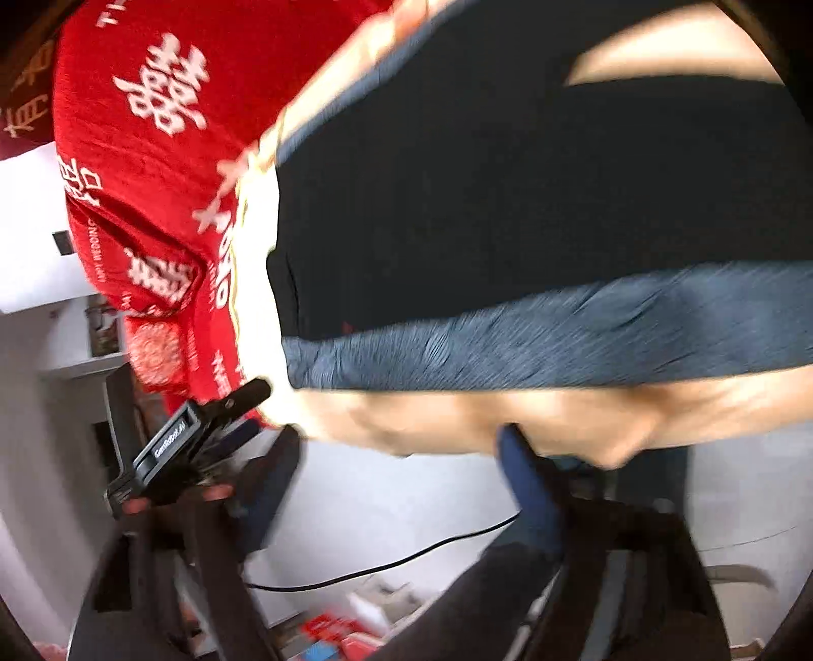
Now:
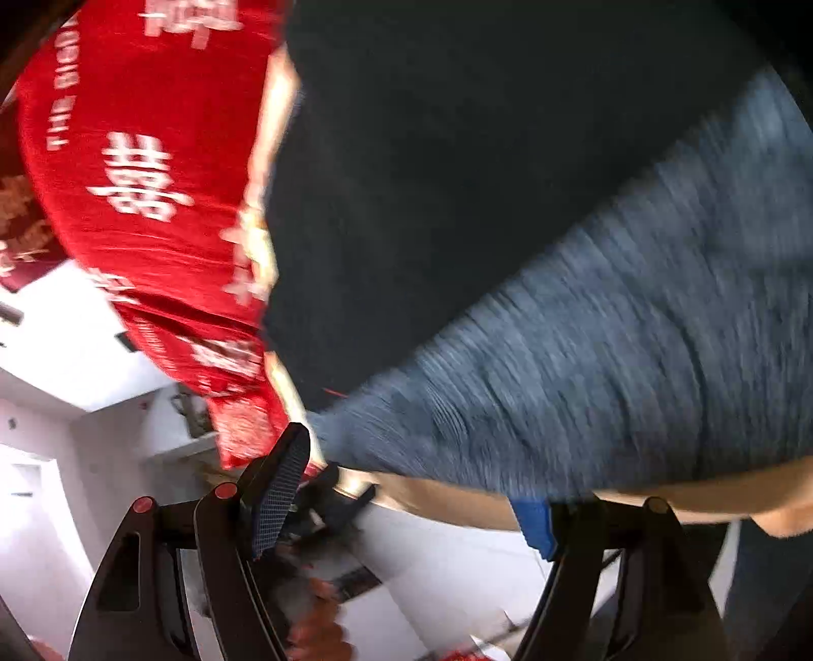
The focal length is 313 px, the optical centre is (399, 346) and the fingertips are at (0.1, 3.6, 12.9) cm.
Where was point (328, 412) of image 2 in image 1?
[325, 341]
